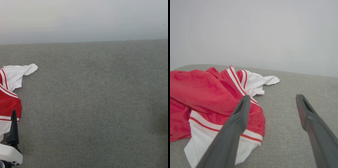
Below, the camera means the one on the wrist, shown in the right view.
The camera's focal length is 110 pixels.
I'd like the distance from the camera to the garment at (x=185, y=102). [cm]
19.5
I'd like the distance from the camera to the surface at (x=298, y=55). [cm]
55.8
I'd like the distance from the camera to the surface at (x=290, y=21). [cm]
48.2
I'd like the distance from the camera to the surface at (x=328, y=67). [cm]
57.5
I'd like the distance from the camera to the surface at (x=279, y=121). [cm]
23.6
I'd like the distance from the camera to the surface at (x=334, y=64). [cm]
56.2
